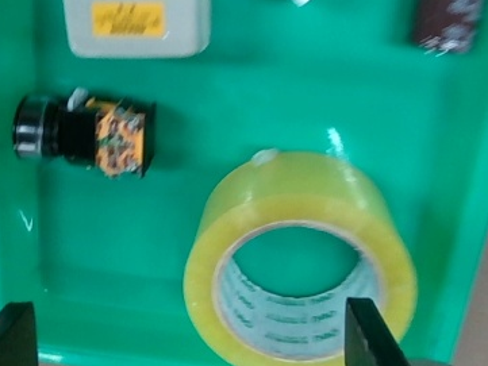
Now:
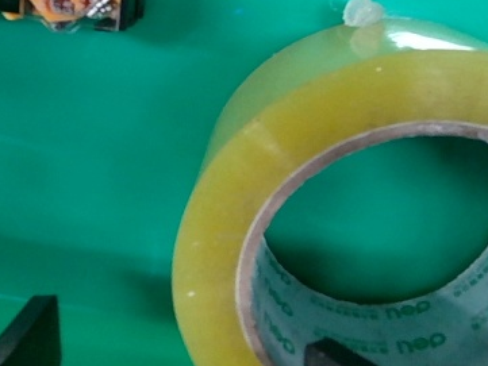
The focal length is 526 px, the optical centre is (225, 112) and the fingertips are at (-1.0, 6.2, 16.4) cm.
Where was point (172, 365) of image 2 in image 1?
[184, 337]
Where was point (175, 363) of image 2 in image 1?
[186, 336]
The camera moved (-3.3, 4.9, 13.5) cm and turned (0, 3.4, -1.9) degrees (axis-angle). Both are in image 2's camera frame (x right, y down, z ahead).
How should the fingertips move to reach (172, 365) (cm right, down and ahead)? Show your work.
In image 1: (184, 337)
Lens distortion: small
Corrected for the turn = (184, 337) rotated by (0, -3.4, 1.9) degrees = (145, 337)
Disparity in y = 337 − 365 = -28 px
Pixels from centre = 337 − 112 = 225 px
Depth = (focal length × move down − pixels from centre × move ahead) ÷ disparity = (526 × 4.9 − 225 × 13.5) ÷ (-28) = (2577.4 − 3037.5) ÷ (-28) = -460.1 ÷ (-28) = 16.4 cm
Right of the camera = (x − centre x) × depth ÷ focal length = (172 − 225) × 16.4 ÷ 526 = -1.7 cm
Down from the camera = (y − centre y) × depth ÷ focal length = (365 − 112) × 16.4 ÷ 526 = 7.9 cm
From the fingertips = (right, down, depth) − fingertips = (-1.7, 7.9, 16.4) − (-1.0, 6.2, 16.4) = (-0.7, 1.7, 0.0) cm
Between the fingers? maybe
